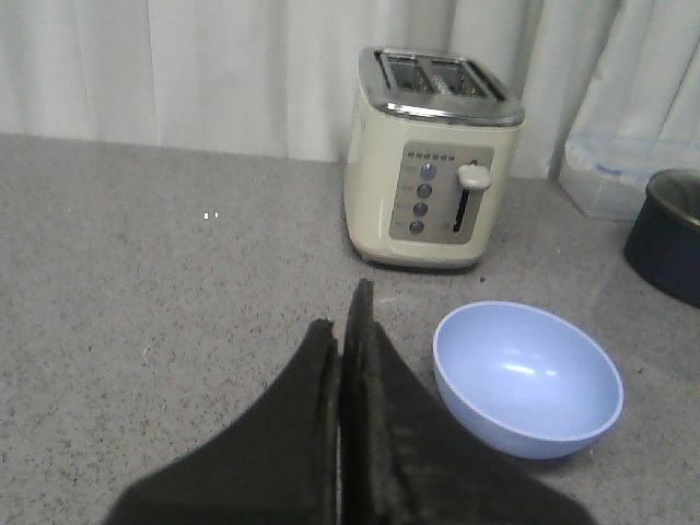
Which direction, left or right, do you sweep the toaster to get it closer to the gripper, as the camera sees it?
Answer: Left.
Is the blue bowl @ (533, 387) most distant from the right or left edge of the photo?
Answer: Left.
